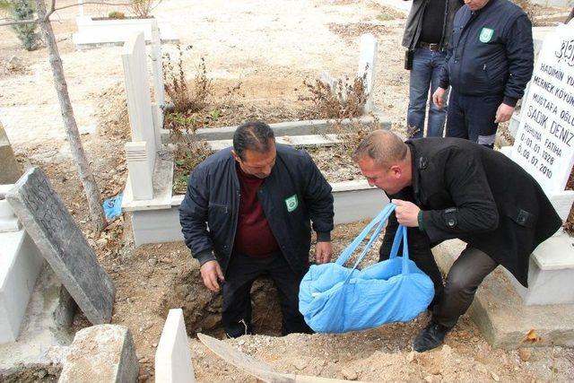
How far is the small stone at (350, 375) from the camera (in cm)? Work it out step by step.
Edges: (341, 372), (358, 376)
Real size ≈ 9.4 cm
Size in the image = √((358 - 341)² + (376 - 372)²) = 17 px
Focal length ≈ 480 px
Depth = focal length × real size / size in the image = 480 × 9.4 / 17 = 265.4 cm
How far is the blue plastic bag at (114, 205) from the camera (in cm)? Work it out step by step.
Edges: (112, 196), (112, 220)
Real size ≈ 23.5 cm
Size in the image = 220 - 196 = 24 px
Depth = focal length × real size / size in the image = 480 × 23.5 / 24 = 470.0 cm
